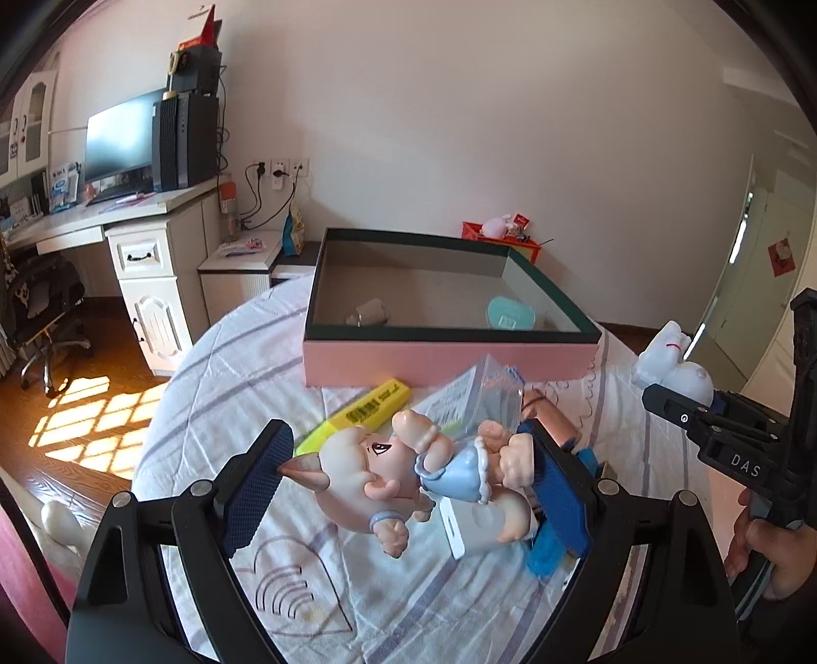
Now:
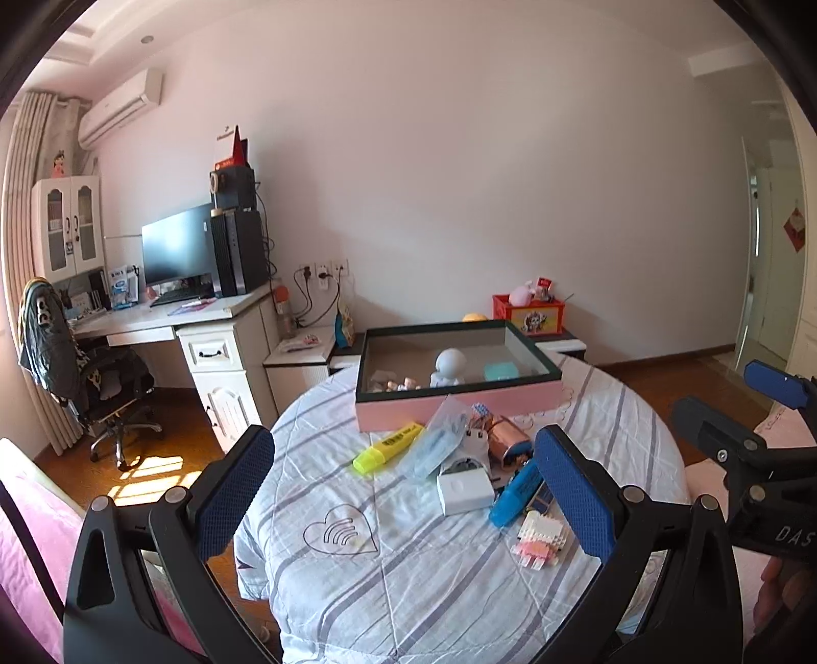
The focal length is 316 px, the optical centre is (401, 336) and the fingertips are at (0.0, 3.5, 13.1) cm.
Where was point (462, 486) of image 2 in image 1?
[491, 517]
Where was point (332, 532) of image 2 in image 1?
[268, 592]
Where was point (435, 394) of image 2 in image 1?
[425, 339]
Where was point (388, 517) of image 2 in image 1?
[364, 564]
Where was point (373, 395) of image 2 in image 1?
[332, 330]
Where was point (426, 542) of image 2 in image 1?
[433, 612]
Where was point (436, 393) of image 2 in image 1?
[427, 337]
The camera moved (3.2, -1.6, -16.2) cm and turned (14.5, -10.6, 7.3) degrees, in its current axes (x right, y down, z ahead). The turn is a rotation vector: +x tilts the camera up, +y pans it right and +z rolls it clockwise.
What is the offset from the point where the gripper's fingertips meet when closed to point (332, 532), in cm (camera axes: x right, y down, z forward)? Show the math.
In image 1: (268, 592)
Lens distortion: too large to triangulate
Depth by eye ≈ 24.7 cm
Right of the camera ≈ -6.5 cm
Down from the camera ≈ 18.2 cm
Offset = (right, down, depth) - fingertips = (-6.5, 18.2, 24.7) - (0.0, 3.5, 13.1) = (-6.5, 14.7, 11.6) cm
Between the fingers? no
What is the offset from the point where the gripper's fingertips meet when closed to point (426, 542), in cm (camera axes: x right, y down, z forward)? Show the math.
In image 1: (433, 612)
Lens distortion: too large to triangulate
Depth by eye ≈ 23.4 cm
Right of the camera ≈ 2.2 cm
Down from the camera ≈ 18.0 cm
Offset = (right, down, depth) - fingertips = (2.2, 18.0, 23.4) - (0.0, 3.5, 13.1) = (2.2, 14.5, 10.3) cm
Between the fingers? no
